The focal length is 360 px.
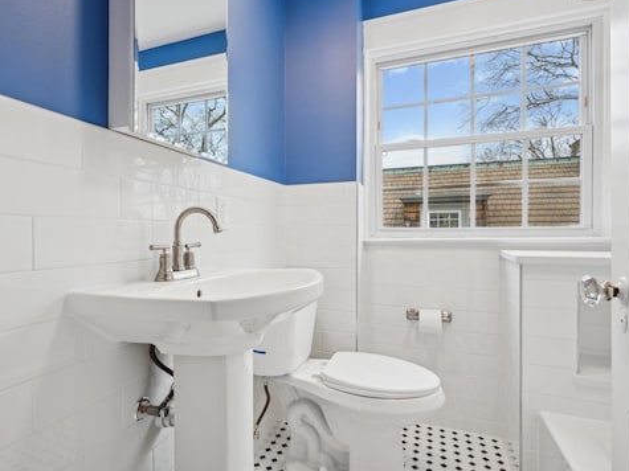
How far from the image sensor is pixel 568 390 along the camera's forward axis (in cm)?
149

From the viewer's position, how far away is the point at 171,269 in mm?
1058

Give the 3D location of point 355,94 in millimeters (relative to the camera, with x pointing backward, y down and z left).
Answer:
(-1996, -796, -222)

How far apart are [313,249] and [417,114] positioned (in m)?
1.06

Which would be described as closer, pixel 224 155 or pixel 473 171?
pixel 224 155

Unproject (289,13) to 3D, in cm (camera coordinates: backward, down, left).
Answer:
(-209, -134, 16)

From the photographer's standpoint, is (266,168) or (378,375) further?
(266,168)

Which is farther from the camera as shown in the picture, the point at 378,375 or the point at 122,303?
the point at 378,375

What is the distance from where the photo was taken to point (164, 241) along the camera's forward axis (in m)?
1.10

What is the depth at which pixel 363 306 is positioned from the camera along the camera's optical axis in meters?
2.11

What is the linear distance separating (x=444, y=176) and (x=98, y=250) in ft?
6.25

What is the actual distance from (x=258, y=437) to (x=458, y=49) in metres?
2.37

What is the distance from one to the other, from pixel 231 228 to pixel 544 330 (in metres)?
1.34

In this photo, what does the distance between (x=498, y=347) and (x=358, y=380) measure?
90 centimetres

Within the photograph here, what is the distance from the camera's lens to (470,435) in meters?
1.96

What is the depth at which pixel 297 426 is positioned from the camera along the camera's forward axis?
1586mm

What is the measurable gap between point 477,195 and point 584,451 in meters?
1.27

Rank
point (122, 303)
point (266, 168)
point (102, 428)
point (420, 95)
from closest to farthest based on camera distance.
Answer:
point (122, 303)
point (102, 428)
point (266, 168)
point (420, 95)

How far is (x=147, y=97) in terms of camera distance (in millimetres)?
979

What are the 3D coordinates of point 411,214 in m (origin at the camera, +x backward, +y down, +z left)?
(-2.24, -0.13, -0.58)

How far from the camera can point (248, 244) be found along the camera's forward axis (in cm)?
166

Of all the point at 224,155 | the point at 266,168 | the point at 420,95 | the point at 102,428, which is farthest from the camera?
the point at 420,95

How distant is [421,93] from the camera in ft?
7.27
